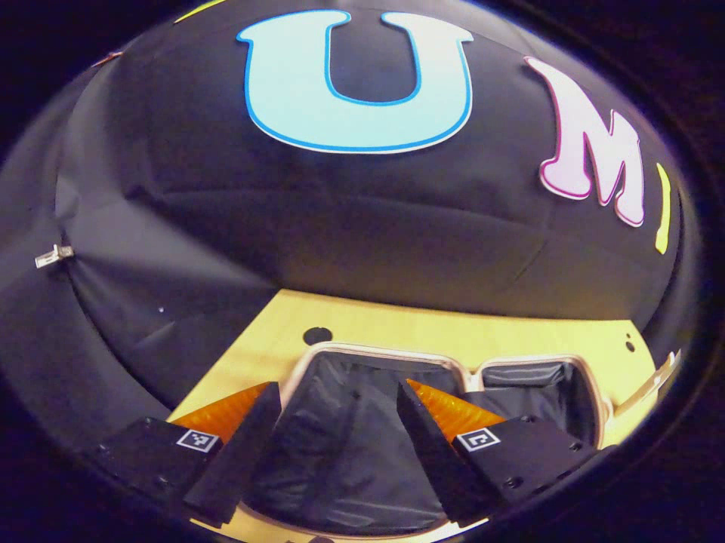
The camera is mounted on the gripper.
Identify the one closer to the camera: pixel (x=485, y=415) or pixel (x=289, y=342).
A: pixel (x=289, y=342) B: pixel (x=485, y=415)
B

Tell me if pixel (x=291, y=162) is farther away than pixel (x=183, y=192).
A: No B: Yes
A

Depth reading at pixel (x=412, y=182)?
A: 86 cm B: 28 cm C: 16 cm D: 49 cm
B

Between pixel (x=289, y=342) and pixel (x=412, y=182), how far is it?
A: 77 cm B: 165 cm C: 36 cm
C

So how far away from us is pixel (x=177, y=354) in this picture?
A: 27 cm B: 44 cm
B

